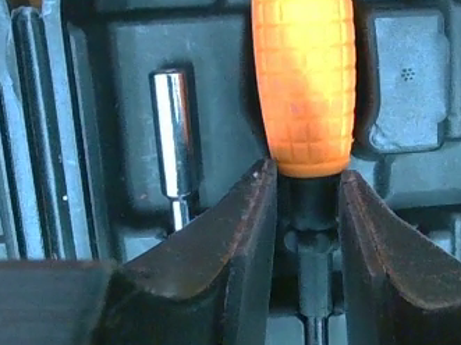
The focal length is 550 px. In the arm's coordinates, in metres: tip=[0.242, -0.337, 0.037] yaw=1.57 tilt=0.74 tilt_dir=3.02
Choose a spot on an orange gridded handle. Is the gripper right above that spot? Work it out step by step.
Orange gridded handle: at (302, 9)
Going straight down, the gripper lands at: (306, 179)
Offset right in the picture ≈ -0.003 m
Offset up in the picture ≈ 0.045 m
Picture right, in the arm's axes = (cos(yaw), sin(yaw)) = (cos(1.57), sin(1.57)) = (0.001, 1.000)
Picture up, in the arm's axes = (-sin(yaw), cos(yaw)) = (-1.000, 0.001)
Move = offset right · picture right + offset up · picture up = -0.003 · (0.001, 1.000) + 0.045 · (-1.000, 0.001) = (-0.045, -0.003) m
New position = tip + move = (0.242, -0.337) + (-0.045, -0.003) = (0.197, -0.340) m
Length of the move = √((-0.045)² + (-0.003)²) = 0.045 m
Lined up (within 0.02 m)? 0.045 ≥ 0.02, so no
